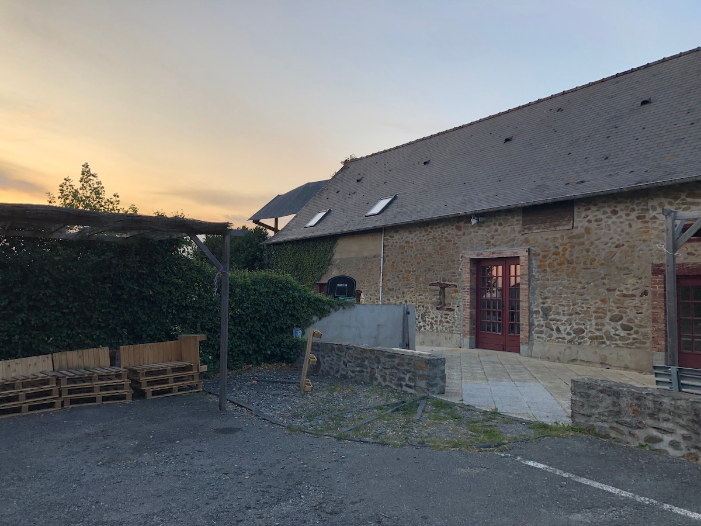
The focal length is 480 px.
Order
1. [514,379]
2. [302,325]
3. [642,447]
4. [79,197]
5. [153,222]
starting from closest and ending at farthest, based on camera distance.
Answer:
[642,447], [153,222], [514,379], [302,325], [79,197]

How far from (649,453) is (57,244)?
25.6ft

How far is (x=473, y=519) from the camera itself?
127 inches

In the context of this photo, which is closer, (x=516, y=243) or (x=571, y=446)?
(x=571, y=446)

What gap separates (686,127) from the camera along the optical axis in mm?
10000

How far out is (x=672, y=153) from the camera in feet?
31.3

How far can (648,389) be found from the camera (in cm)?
473

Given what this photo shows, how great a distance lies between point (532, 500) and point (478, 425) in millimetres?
1994

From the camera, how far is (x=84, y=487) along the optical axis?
12.1 feet

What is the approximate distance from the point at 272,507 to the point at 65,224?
429cm

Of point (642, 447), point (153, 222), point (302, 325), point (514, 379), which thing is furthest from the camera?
point (302, 325)

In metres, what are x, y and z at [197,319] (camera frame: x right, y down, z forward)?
(-2.69, 0.99, 8.39)

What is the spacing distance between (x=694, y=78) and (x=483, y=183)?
5.22 metres

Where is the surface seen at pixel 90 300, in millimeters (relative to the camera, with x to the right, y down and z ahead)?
(-3873, 562, 7105)

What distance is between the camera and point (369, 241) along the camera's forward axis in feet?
50.8

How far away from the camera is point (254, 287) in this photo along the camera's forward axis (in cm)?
924

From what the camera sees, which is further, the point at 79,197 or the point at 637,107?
the point at 79,197

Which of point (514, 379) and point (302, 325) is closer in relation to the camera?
point (514, 379)

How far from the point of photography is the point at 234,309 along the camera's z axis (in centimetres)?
884

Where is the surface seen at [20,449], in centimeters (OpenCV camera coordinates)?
(-319, 180, 461)

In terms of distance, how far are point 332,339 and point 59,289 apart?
18.2ft

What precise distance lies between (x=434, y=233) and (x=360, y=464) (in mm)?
9945

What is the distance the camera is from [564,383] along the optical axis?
8.08 m
